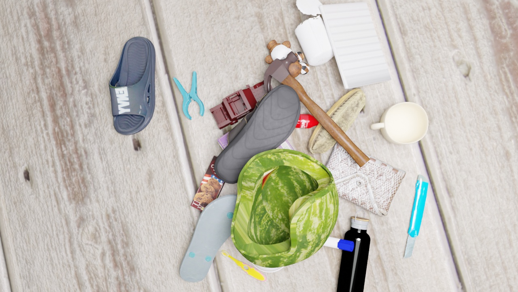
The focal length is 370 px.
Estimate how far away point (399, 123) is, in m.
0.826
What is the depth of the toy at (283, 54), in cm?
93.6
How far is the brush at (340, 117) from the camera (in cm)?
90.7
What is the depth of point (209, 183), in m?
0.940
